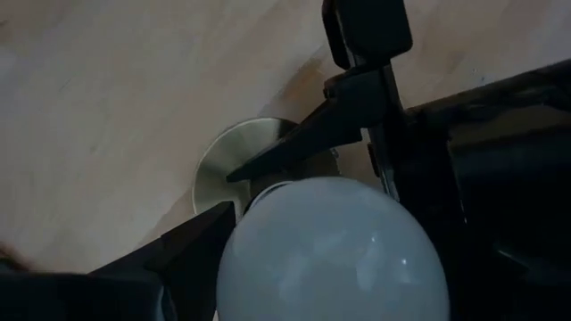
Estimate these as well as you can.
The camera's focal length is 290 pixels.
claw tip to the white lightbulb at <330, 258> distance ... 5 centimetres.
